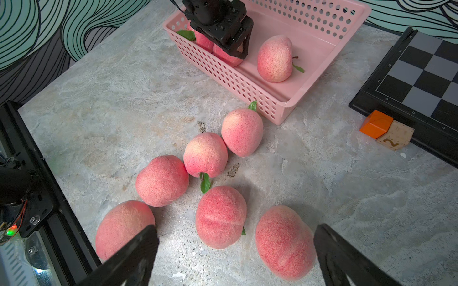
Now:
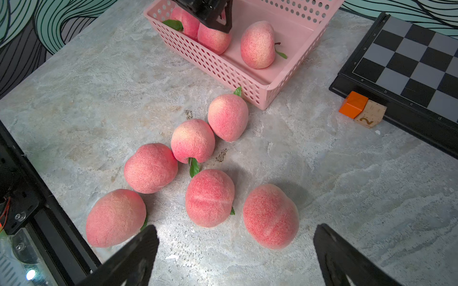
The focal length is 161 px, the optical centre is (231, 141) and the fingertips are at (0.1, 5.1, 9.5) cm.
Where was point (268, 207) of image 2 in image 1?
[284, 235]
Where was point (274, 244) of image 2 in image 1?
[290, 276]
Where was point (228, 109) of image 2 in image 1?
[243, 125]
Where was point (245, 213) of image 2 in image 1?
[258, 238]
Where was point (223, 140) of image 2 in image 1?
[236, 155]
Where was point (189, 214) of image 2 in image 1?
[198, 232]
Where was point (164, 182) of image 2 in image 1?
[175, 197]
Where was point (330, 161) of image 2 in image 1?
[350, 183]
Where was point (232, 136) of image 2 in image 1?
[246, 152]
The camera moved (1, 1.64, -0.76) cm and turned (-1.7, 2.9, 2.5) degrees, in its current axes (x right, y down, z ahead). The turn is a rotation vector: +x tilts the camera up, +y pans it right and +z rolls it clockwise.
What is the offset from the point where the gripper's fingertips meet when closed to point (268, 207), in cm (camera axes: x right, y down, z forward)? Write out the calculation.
In image 1: (284, 235)
Lens distortion: small, but non-square pixels can throw off triangulation
Depth by eye ≈ 20.3 cm
Right of the camera ≈ 4.7 cm
Down from the camera ≈ 7.8 cm
From the fingertips = (right, down, depth) - fingertips = (4.7, 7.8, 20.3) - (0.1, 5.1, 9.5) = (4.6, 2.7, 10.8) cm
Would the fingertips close on that exact spot? no
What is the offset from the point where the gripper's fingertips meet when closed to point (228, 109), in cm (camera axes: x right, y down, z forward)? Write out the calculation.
In image 1: (243, 125)
Lens distortion: small, but non-square pixels can throw off triangulation
Depth by eye ≈ 26.3 cm
Right of the camera ≈ -0.6 cm
Down from the camera ≈ -4.9 cm
From the fingertips = (right, down, depth) - fingertips = (-0.6, -4.9, 26.3) - (0.1, 5.1, 9.5) = (-0.7, -10.0, 16.8) cm
Would the fingertips close on that exact spot? no
